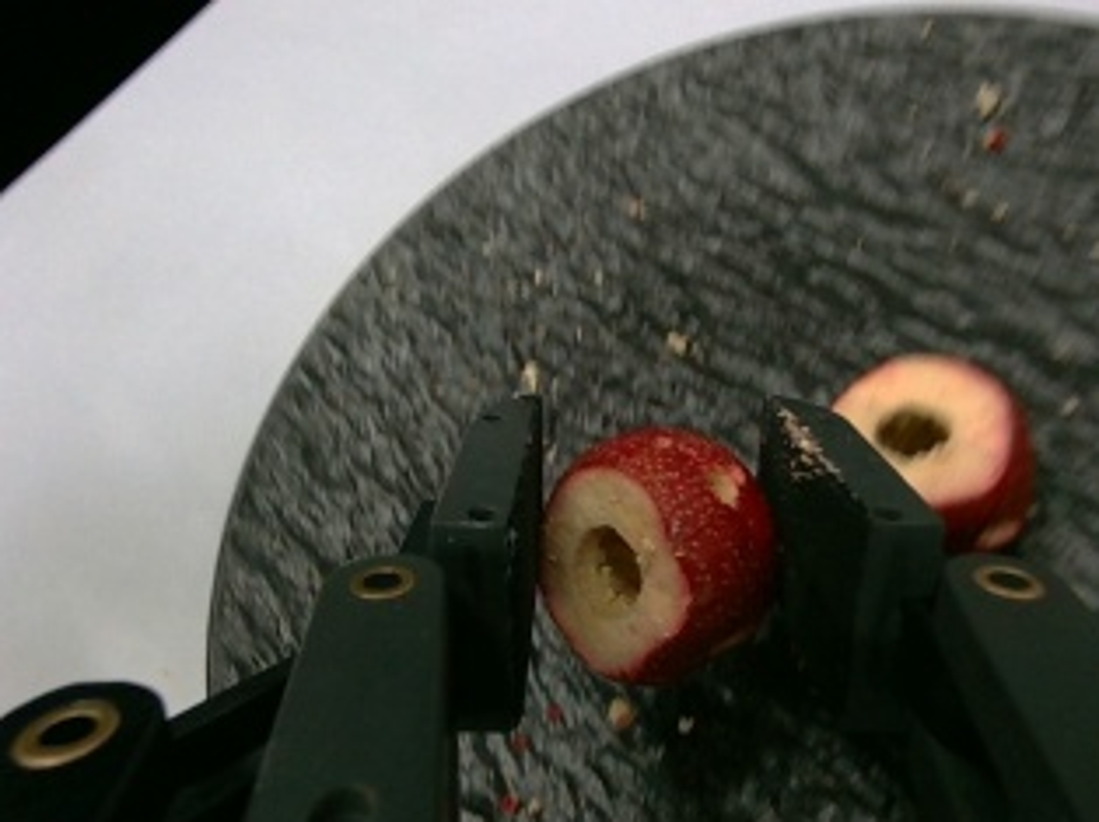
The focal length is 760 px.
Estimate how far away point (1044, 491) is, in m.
0.11
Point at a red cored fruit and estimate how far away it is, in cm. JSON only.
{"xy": [659, 561], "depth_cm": 8.5}
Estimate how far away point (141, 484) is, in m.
0.22
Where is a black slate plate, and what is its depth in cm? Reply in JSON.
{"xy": [764, 204], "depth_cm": 16.2}
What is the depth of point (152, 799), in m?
0.05
